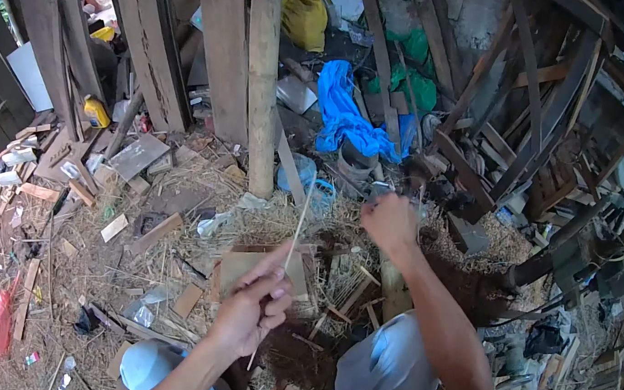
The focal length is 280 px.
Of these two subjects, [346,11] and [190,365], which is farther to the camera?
[346,11]

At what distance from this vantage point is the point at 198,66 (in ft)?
3.747

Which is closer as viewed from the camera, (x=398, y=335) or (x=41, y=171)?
(x=398, y=335)

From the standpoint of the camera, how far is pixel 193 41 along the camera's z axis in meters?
1.130

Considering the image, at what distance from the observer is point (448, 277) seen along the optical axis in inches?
33.28

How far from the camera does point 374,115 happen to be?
119.2cm

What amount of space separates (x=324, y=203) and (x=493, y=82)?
3.401 ft

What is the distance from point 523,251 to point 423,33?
3.440ft

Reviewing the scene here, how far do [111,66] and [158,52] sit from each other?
23.57 inches

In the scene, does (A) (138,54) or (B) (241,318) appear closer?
(B) (241,318)

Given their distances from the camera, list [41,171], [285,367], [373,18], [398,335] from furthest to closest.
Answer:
[41,171], [373,18], [285,367], [398,335]

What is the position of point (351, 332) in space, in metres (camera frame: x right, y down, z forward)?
(0.126, 0.400, 0.751)

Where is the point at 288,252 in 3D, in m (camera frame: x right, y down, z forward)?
(-0.027, 0.069, 0.334)

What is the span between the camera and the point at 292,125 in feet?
3.778

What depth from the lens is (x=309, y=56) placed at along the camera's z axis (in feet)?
3.129

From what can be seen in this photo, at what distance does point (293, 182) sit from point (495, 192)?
743 millimetres

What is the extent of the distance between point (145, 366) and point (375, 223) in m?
0.393

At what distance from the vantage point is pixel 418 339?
0.349 meters

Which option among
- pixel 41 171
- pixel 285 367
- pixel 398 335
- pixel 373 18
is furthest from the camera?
pixel 41 171

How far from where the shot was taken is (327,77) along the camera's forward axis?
92.8 cm

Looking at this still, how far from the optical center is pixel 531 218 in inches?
48.76

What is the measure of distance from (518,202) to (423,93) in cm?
71.9

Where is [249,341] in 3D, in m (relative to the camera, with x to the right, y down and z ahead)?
(-0.067, 0.165, 0.280)
